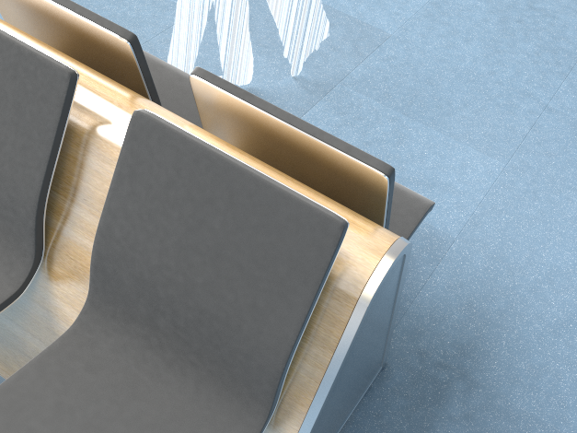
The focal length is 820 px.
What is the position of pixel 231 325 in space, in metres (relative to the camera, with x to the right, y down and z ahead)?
(-0.11, 0.22, 1.63)

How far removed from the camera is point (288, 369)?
1.64 meters

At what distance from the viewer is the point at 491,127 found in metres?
3.26

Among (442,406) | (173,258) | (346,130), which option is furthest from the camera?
(346,130)

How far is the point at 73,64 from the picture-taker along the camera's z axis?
1.85 metres

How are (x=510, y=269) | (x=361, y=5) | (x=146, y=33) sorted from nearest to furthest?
(x=510, y=269) → (x=146, y=33) → (x=361, y=5)

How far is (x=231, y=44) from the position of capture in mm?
3002

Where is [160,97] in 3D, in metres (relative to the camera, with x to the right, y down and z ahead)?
(-0.38, -0.36, 2.43)

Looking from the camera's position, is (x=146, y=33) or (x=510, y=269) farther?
(x=146, y=33)

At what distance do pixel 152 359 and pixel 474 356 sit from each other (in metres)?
1.08

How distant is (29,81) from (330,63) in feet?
6.18

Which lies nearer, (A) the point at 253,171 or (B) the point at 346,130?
(A) the point at 253,171

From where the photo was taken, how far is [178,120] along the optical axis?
1.78 meters

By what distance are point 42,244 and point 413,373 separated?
3.66 ft

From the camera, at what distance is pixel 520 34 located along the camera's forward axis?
12.5 ft

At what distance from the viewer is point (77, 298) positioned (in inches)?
74.8

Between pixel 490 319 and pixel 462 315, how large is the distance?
0.09m

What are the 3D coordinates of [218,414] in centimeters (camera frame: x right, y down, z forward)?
(-15, 41, 173)

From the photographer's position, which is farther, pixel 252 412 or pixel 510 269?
pixel 510 269

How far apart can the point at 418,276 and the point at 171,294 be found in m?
1.16

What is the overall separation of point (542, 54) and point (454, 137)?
2.80 feet

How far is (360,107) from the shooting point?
3217 millimetres

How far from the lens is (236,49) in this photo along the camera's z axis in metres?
3.03
